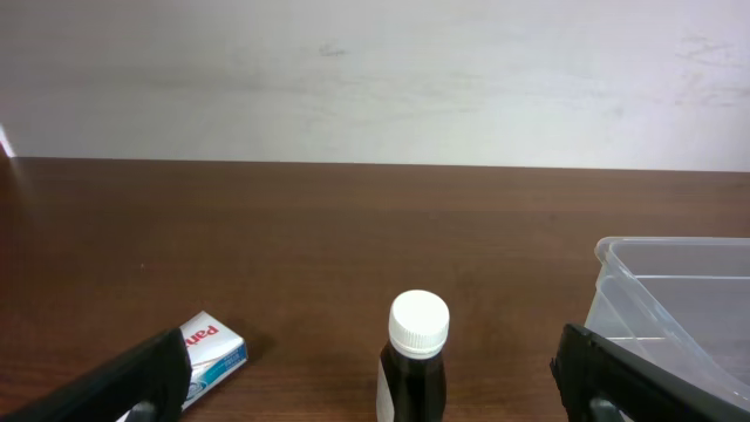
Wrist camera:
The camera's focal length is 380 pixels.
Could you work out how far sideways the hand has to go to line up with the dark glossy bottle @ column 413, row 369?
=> Right 1.9 centimetres.
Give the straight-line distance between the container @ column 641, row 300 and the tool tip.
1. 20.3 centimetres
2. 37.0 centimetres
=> 1
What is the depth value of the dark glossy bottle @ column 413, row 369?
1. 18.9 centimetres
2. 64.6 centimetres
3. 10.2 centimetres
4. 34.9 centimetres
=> 1
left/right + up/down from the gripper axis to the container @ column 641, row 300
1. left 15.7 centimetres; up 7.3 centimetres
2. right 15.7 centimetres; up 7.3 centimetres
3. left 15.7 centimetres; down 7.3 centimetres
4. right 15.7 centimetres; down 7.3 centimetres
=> 4
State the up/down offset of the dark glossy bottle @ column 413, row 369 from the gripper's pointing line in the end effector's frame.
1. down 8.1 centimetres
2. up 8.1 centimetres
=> 1
